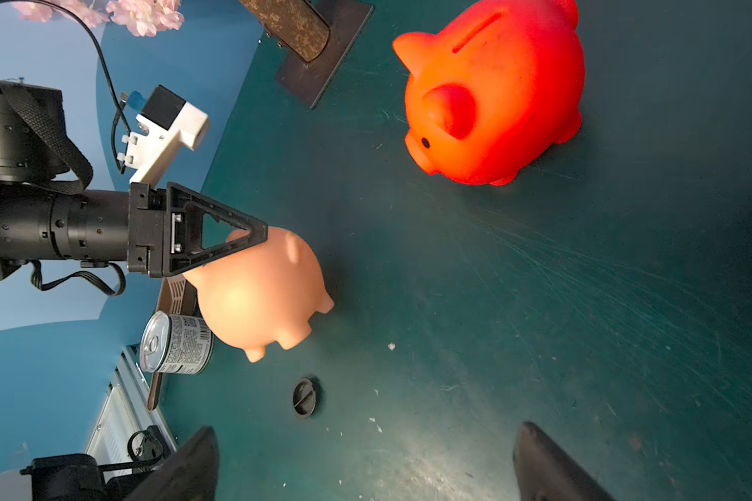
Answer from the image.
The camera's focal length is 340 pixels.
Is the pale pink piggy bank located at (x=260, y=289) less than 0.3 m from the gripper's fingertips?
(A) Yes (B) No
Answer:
A
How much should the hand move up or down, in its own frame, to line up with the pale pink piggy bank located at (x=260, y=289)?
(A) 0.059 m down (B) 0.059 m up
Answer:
A
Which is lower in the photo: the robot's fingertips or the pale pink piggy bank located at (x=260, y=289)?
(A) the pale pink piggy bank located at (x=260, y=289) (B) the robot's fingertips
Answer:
B
